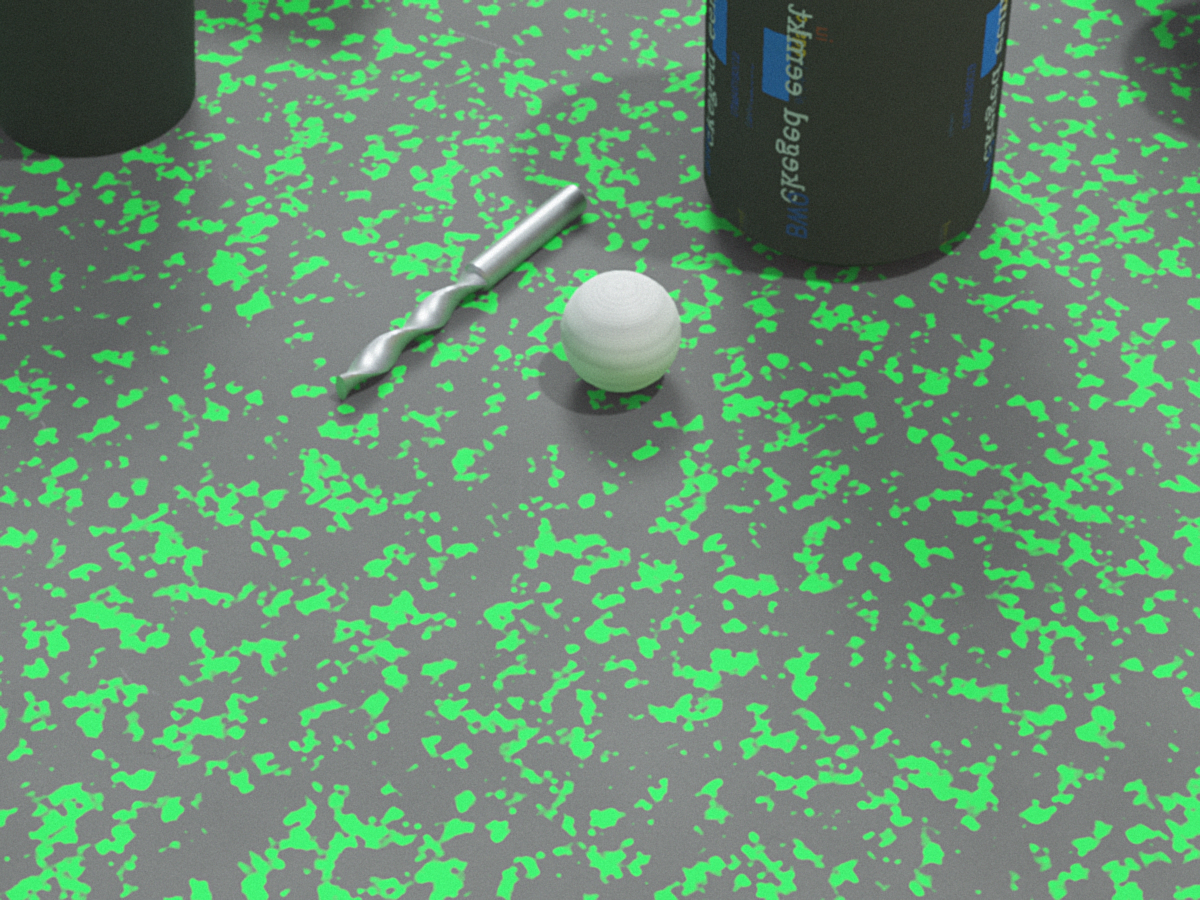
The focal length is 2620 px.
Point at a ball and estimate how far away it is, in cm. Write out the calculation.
Location: (620, 331)
Edge pixels: (621, 271), (621, 391)
Span in the image = 391 - 271 = 120 px
Actual span ≈ 2.5 cm
Distance from the camera = focal length * actual span / span in the image = 2620 * 2.5 / 120 = 54.6 cm
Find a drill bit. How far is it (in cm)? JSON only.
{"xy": [467, 283], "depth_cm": 57.7}
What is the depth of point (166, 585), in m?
0.523
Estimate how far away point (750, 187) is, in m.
0.577
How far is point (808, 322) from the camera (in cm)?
57.5
